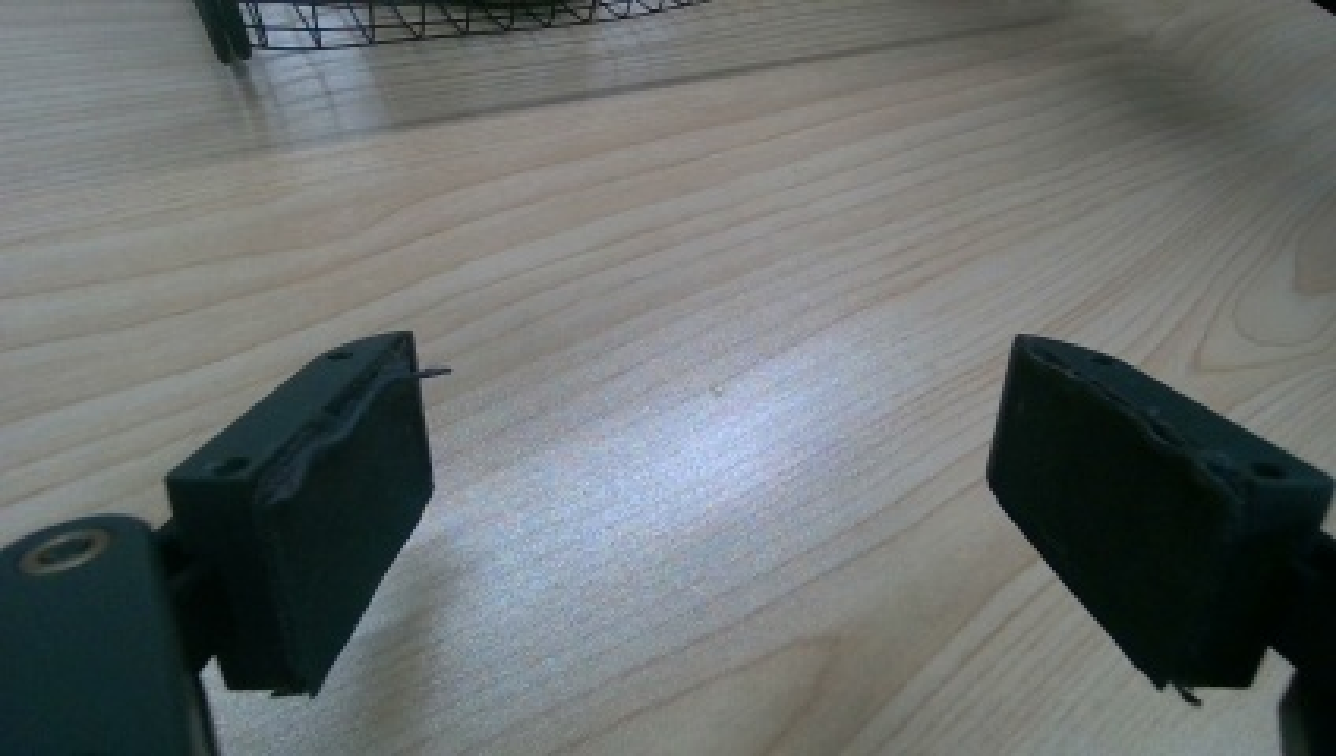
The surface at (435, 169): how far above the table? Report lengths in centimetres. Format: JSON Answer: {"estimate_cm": 0.0}
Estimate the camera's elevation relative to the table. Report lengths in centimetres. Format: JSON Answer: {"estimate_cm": 11.9}
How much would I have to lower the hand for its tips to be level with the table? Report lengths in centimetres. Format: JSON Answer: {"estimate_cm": 2.7}
